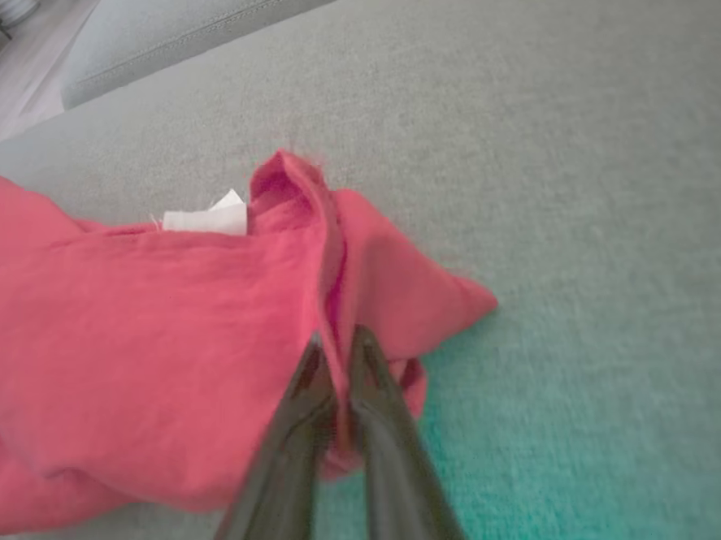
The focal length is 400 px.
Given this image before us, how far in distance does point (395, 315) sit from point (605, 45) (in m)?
0.161

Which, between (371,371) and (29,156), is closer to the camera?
(371,371)

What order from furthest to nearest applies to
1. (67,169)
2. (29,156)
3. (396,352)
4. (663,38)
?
(29,156) → (67,169) → (663,38) → (396,352)

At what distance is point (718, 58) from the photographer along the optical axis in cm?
16.2

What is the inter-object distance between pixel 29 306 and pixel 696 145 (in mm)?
222

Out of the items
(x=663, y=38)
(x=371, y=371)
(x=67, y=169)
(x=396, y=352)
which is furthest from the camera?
(x=67, y=169)

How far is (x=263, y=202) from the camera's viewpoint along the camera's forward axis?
14.8 centimetres

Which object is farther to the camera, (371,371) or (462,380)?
(462,380)

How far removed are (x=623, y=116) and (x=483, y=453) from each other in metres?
0.133

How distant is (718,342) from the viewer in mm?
108

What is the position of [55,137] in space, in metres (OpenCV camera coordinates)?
(-0.245, -0.107, 0.313)

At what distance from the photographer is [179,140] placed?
235mm

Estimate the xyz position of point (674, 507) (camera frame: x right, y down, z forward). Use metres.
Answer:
(0.076, 0.057, 0.093)

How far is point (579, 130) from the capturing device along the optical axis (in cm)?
15.8

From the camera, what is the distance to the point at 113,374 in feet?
0.336

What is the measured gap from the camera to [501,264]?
13.5 centimetres

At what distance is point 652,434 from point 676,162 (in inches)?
3.64

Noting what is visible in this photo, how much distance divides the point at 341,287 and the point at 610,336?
78 mm

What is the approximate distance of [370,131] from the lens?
0.617 feet

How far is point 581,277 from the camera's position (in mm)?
127

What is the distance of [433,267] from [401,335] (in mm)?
22

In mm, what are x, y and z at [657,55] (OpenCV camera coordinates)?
(119, -86, 170)

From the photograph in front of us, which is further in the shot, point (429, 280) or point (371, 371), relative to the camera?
point (429, 280)
